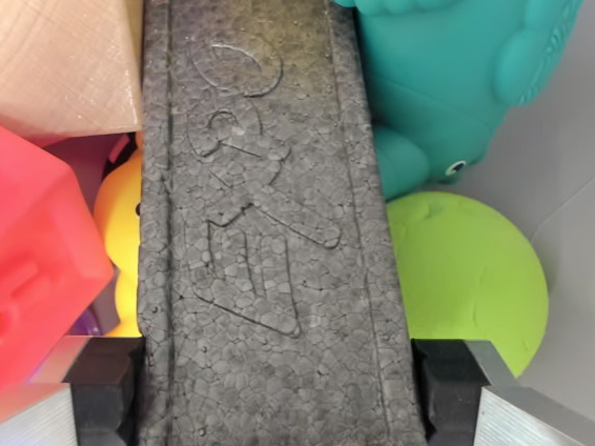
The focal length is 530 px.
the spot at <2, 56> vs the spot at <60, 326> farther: The spot at <60, 326>.
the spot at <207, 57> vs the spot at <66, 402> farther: The spot at <207, 57>.
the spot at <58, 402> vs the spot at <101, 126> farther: The spot at <101, 126>.
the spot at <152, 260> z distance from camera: 10.9 cm.
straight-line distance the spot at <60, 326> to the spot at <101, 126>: 5.6 cm.
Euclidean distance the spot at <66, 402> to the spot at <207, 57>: 8.1 cm.
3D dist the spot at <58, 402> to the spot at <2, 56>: 8.1 cm.
